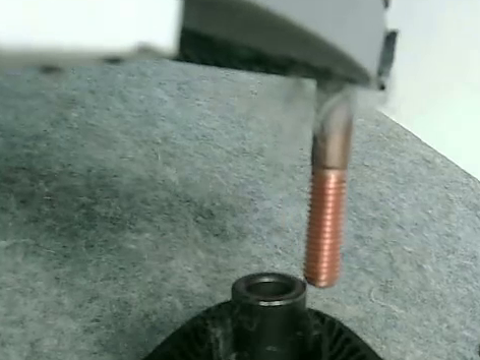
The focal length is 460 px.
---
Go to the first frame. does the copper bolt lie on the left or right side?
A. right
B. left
A. right

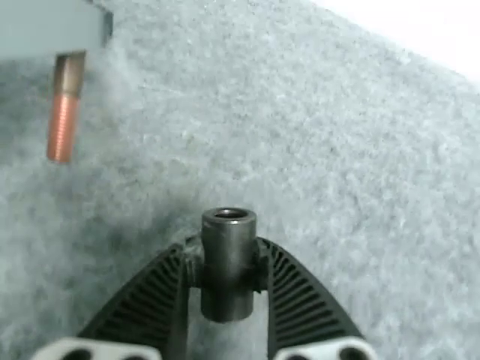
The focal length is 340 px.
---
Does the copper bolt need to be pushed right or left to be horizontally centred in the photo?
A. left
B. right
B. right

